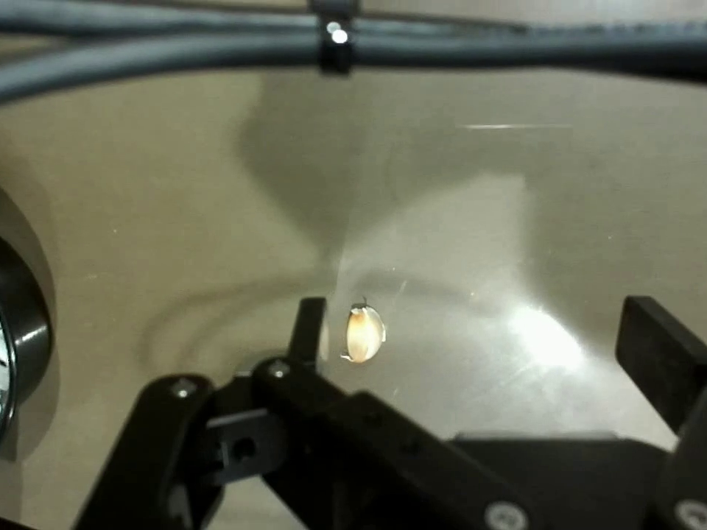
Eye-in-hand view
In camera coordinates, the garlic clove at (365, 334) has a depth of 0.291 m.
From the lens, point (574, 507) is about 0.080 m away.
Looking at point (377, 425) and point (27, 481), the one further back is point (27, 481).
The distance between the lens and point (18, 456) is 0.363 m.
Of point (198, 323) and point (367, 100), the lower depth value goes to point (367, 100).
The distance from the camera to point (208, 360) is 0.320 m.
